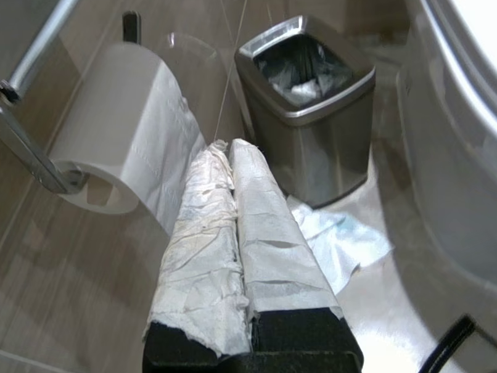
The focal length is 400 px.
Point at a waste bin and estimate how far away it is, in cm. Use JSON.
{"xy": [306, 106], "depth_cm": 64.1}
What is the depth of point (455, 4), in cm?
43.3
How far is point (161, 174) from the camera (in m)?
0.277
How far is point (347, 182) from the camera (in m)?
0.803
